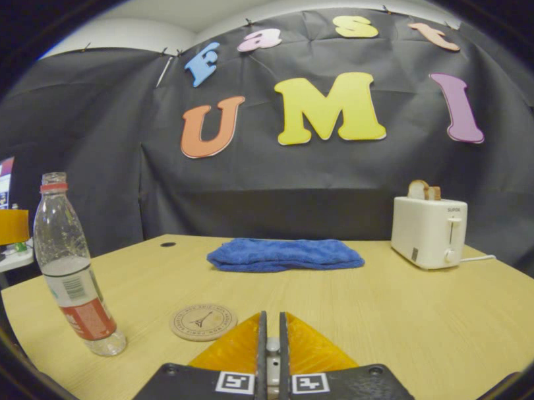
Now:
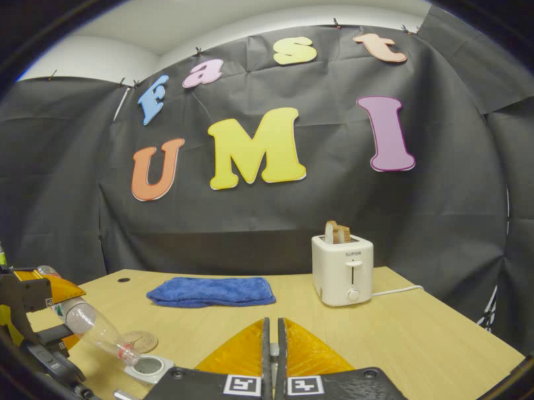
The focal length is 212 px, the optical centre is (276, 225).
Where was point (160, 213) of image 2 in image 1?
[216, 170]
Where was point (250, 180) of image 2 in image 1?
[325, 136]
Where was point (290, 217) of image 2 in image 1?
[370, 176]
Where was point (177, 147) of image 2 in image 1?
[236, 104]
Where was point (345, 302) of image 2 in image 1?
[441, 265]
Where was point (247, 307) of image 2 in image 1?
[334, 270]
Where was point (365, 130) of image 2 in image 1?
[439, 101]
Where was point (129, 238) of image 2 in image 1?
[174, 200]
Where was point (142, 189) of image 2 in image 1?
[194, 146]
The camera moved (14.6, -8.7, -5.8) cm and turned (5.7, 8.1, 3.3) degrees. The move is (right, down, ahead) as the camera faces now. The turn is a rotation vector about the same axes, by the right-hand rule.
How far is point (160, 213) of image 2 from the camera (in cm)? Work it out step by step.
Match in image 1: (216, 170)
Lens distortion: too large to triangulate
Estimated depth ≈ 81.2 cm
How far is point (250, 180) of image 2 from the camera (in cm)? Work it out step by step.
Match in image 1: (325, 136)
Lens distortion: too large to triangulate
Estimated depth ≈ 72.5 cm
